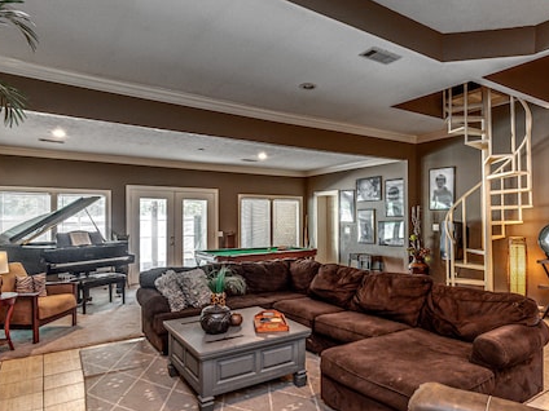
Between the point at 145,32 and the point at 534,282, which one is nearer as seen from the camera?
the point at 145,32

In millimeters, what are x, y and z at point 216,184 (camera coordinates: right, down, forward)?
(-1340, -482, 8698)

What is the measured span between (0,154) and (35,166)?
516 millimetres

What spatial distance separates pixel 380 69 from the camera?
366cm

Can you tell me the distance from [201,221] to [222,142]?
3.08 meters

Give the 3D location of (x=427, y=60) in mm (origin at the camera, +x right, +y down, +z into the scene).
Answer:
(1437, -1348, 3369)

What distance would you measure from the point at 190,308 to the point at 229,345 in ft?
4.37

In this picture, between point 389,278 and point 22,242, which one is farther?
point 22,242

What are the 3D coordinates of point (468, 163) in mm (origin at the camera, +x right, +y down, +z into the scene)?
(3311, -707, 6018)

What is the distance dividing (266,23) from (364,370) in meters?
2.61

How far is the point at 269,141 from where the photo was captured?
526cm

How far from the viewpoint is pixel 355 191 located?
8.29m

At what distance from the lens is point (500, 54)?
3282mm

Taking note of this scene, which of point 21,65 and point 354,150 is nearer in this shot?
point 21,65

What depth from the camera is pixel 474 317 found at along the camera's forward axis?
103 inches

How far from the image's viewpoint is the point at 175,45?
3285mm

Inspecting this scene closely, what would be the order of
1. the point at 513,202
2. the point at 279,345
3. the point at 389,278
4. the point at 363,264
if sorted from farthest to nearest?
the point at 363,264, the point at 513,202, the point at 389,278, the point at 279,345

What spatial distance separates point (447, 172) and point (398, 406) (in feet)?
17.4

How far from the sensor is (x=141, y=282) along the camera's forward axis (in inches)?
168

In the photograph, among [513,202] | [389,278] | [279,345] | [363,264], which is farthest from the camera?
[363,264]

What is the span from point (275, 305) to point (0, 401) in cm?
244

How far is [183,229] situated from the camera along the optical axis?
8.31 m

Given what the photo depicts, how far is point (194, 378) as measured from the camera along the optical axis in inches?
101
